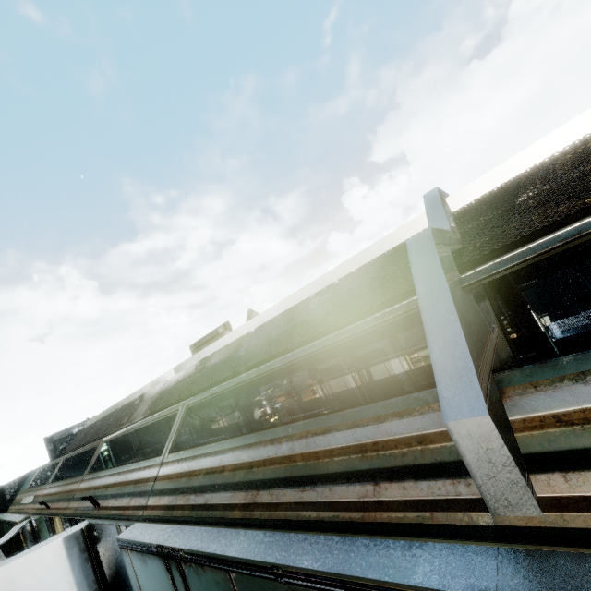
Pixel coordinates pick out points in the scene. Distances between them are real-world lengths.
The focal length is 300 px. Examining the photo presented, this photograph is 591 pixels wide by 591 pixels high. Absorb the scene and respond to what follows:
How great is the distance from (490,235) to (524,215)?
0.94 ft

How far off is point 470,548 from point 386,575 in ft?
1.16

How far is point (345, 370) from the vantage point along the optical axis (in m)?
10.9

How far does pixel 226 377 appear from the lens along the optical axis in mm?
5074

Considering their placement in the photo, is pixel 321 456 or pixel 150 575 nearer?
pixel 321 456

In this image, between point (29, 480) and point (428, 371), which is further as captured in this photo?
point (29, 480)

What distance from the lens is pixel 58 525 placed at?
20.8ft

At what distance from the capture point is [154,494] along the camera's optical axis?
3.32 metres

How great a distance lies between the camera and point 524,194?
9.05 ft

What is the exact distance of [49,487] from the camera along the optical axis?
24.7ft

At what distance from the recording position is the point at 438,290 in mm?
1661

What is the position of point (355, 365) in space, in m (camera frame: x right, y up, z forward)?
(2.18, -2.51, 10.66)

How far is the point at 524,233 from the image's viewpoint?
8.06ft

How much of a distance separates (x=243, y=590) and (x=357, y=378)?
9.07m

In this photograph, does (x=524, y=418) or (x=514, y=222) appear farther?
(x=514, y=222)

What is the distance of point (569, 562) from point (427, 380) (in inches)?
366

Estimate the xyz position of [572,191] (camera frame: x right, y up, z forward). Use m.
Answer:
(2.23, 0.84, 2.38)

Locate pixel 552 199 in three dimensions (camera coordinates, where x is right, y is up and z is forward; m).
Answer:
(2.16, 0.81, 2.48)

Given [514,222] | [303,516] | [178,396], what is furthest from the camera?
[178,396]

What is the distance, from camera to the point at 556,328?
14.9m

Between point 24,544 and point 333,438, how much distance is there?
882cm

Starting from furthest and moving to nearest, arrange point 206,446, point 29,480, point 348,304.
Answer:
point 29,480 → point 348,304 → point 206,446

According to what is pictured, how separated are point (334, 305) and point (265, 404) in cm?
876
